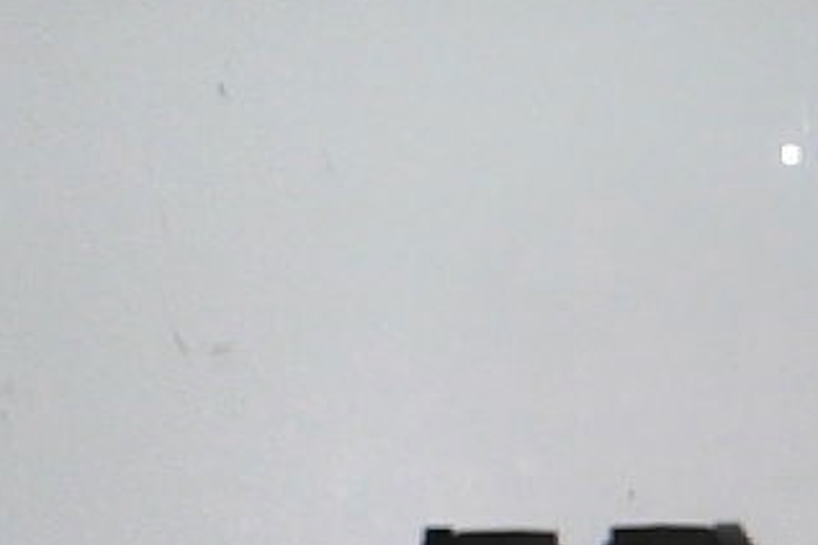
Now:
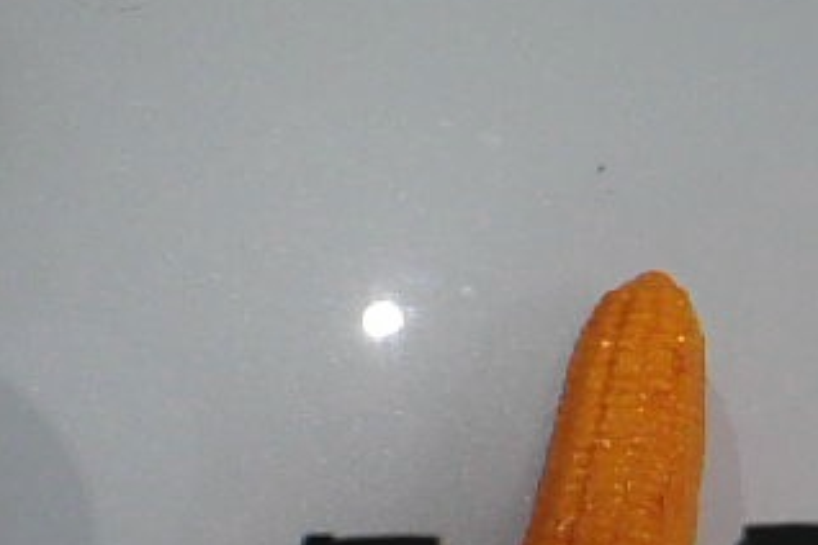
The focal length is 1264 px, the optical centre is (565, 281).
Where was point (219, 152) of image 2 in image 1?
[307, 489]
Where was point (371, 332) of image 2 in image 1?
out of view
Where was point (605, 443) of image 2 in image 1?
out of view
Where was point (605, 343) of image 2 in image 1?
out of view
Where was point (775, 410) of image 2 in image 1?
out of view
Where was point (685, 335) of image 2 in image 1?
out of view
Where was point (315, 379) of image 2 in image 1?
out of view
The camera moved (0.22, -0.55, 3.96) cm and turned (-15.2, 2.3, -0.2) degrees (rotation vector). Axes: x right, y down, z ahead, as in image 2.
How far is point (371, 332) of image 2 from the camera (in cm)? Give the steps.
In image 1: out of view, so can't triangulate
Depth by eye ≈ 39.0 cm
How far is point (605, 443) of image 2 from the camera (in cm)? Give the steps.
In image 1: out of view, so can't triangulate
Depth by eye ≈ 31.4 cm
